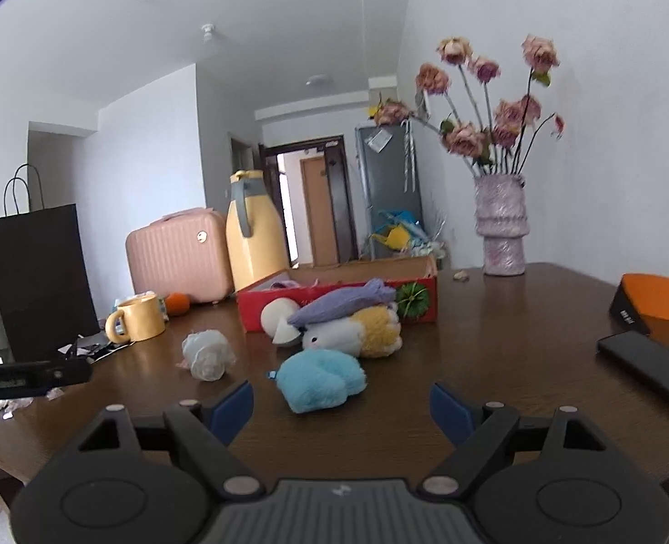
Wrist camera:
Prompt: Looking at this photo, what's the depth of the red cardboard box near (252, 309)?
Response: ~0.56 meters

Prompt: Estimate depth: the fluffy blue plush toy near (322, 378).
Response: ~0.30 meters

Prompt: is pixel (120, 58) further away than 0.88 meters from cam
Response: yep

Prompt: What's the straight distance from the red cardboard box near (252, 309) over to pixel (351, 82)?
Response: ~4.32 meters

